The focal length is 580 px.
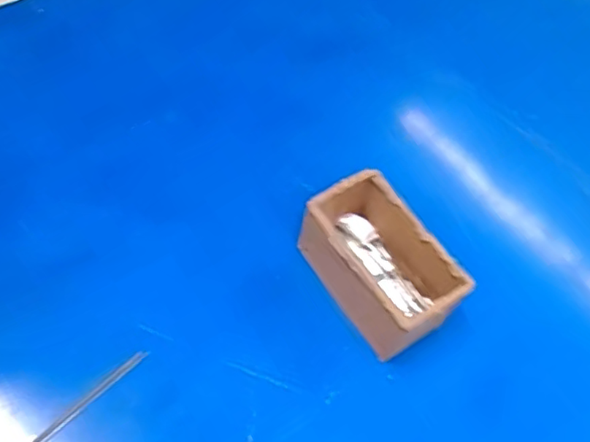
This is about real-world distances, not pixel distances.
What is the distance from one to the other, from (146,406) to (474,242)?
1.621m

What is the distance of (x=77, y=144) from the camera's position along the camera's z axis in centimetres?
205.4

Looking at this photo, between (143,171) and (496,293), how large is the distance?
1.596 metres

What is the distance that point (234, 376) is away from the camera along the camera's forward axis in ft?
5.178

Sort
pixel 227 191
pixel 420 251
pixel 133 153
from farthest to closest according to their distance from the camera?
pixel 227 191 > pixel 133 153 > pixel 420 251

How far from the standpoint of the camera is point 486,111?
246.2 centimetres

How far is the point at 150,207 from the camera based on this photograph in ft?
7.292

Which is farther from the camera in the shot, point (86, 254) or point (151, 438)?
point (86, 254)

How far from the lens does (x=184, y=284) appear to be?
2330mm

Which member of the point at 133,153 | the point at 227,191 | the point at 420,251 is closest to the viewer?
the point at 420,251

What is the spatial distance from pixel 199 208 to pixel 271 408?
3.229 feet

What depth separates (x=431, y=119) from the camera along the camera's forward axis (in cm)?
255.8

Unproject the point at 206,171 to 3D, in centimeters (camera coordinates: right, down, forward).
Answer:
(-36.1, -20.1, 236.2)

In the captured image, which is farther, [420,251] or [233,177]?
[233,177]

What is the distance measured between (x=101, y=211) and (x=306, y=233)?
895mm

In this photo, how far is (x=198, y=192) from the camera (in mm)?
2341

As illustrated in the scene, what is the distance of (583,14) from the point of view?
224.8cm

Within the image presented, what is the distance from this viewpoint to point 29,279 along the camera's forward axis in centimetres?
204.7

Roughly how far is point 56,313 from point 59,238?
0.271 meters

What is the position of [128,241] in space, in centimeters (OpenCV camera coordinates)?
(-64.3, 8.1, 225.1)

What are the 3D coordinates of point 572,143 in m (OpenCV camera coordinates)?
(1.159, -0.324, 2.387)

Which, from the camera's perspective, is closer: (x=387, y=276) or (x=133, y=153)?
(x=387, y=276)

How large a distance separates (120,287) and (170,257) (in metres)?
0.220
